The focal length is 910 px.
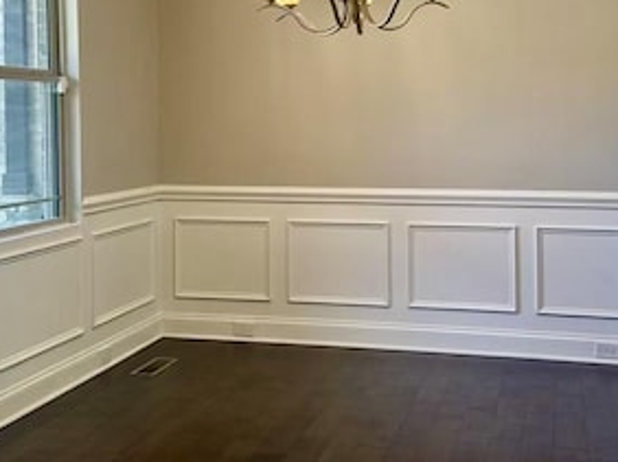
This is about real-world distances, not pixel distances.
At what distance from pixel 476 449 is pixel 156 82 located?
2.94 meters

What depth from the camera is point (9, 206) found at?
419cm

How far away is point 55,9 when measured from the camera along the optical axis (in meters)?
4.44

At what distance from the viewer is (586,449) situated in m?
3.79

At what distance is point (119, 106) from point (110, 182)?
17.2 inches

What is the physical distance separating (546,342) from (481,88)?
145 cm

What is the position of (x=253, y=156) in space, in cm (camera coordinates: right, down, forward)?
(-34, -45, 546)

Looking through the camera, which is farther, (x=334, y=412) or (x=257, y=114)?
(x=257, y=114)

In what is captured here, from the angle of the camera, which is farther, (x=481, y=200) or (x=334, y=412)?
(x=481, y=200)

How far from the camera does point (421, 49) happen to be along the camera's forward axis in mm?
5096

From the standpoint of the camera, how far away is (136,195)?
5282mm

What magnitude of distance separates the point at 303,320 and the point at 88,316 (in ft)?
4.30

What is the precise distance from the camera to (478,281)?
5192 mm

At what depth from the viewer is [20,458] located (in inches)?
146

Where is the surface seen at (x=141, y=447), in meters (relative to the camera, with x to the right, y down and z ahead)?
(-0.69, 0.88, 3.83)

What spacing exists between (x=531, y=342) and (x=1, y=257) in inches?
113

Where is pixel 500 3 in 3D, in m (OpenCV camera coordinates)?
(1.07, -1.27, 4.95)

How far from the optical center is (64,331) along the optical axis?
4588 mm

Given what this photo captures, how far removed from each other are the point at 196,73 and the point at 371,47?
1093mm

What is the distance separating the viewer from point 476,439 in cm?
392
